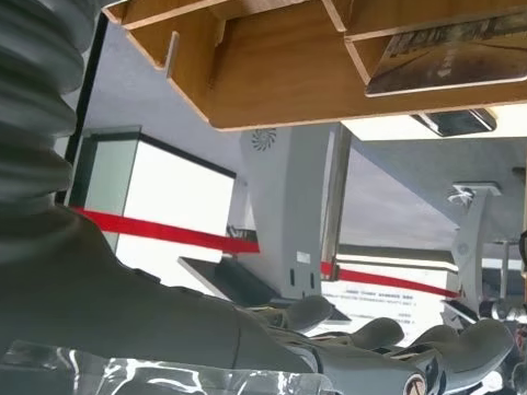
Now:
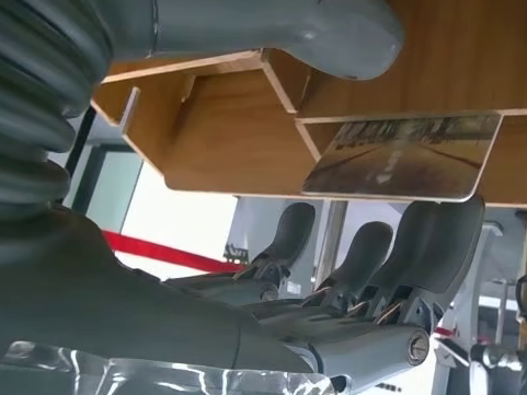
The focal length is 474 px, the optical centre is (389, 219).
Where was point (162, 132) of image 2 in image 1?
[203, 75]
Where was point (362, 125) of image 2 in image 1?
[411, 35]
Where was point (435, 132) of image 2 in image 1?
[484, 31]
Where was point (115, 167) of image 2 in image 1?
[109, 156]
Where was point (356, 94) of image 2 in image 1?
[403, 7]
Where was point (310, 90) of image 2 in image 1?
[357, 9]
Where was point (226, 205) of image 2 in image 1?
[223, 185]
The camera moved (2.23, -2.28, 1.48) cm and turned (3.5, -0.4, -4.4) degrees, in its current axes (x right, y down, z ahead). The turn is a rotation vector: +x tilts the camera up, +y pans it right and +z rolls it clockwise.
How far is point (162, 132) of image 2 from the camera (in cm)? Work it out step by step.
Match in image 1: (203, 75)
Lens distortion: small
Without the rotation = (203, 75) rotated by (-3.5, 0.4, 4.4) degrees = (220, 93)
Disparity in x = 220 - 162 = 58 px
Pixels from centre = 220 - 389 = -169 px
Depth = (focal length × move right - pixels from centre × move ahead) / disparity = (474 × 2.23 - (-169) × 1.48) / 58 = (1057.02 - (-250.12)) / 58 = 1307.14 / 58 = 22.5 cm
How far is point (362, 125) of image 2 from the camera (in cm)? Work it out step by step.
Match in image 1: (411, 35)
Lens distortion: small
Without the rotation = (411, 35) rotated by (-3.5, 0.4, 4.4) degrees = (426, 70)
Disparity in x = 426 - 362 = 64 px
Pixels from centre = 426 - 389 = 37 px
Depth = (focal length × move right - pixels from centre × move ahead) / disparity = (474 × 2.23 - 37 × 1.48) / 64 = (1057.02 - 54.76) / 64 = 1002.26 / 64 = 15.7 cm
